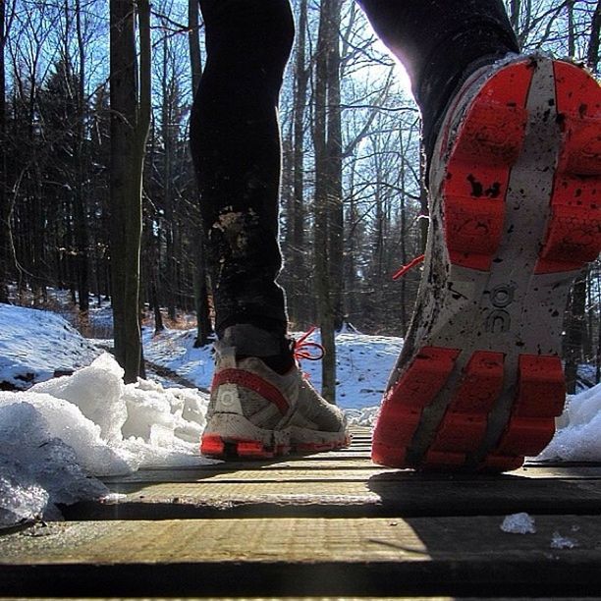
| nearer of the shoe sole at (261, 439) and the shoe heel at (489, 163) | The shoe heel. |
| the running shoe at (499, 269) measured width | 3.5 inches. |
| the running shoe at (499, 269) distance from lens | 24.6 inches. |
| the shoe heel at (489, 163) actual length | 4.7 inches. |
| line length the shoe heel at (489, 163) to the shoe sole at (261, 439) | 11.4 inches. |
